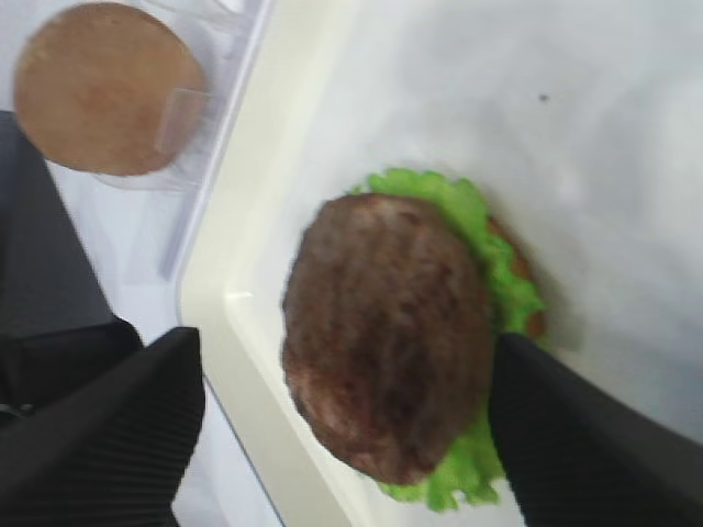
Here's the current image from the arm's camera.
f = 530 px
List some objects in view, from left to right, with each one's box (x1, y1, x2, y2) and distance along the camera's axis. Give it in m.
brown round patty: [14, 3, 207, 176], 0.280 m
white cutting board: [182, 0, 703, 527], 0.159 m
brown burger patty: [282, 194, 493, 484], 0.156 m
green lettuce: [350, 168, 545, 512], 0.168 m

